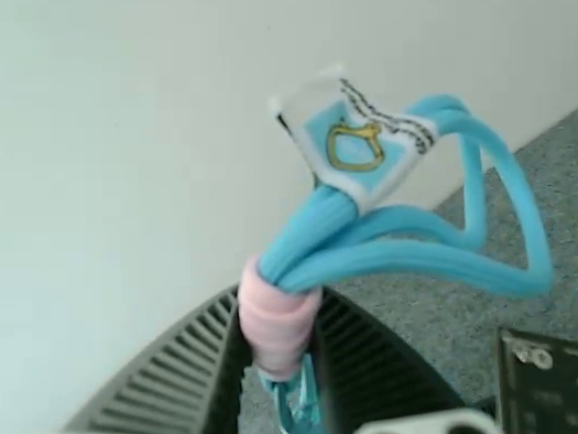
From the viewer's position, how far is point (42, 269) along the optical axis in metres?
0.496

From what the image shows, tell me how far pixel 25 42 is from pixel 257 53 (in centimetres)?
19.3

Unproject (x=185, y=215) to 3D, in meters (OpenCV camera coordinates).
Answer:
(-0.107, -0.002, 0.521)

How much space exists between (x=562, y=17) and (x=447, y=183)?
23.4 cm

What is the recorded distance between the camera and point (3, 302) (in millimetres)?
498

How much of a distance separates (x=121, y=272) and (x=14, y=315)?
0.349 feet

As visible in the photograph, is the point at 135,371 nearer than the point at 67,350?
Yes

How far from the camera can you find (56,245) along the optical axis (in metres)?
0.490

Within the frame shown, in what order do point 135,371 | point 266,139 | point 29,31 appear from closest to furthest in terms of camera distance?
point 135,371 → point 29,31 → point 266,139

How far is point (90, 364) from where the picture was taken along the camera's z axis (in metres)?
0.565

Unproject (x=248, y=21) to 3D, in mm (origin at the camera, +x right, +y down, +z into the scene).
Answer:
(-38, -180, 457)

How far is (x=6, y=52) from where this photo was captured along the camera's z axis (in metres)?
0.410

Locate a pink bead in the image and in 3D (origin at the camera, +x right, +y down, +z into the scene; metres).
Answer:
[275,328], at (-0.003, 0.023, 0.105)

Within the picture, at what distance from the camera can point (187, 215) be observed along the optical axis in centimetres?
52.2

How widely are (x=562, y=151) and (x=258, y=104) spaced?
35.1cm

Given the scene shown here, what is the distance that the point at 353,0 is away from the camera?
0.480 m

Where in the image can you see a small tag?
(352,137)

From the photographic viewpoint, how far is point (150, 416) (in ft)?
0.275

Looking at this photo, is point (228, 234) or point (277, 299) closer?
point (277, 299)
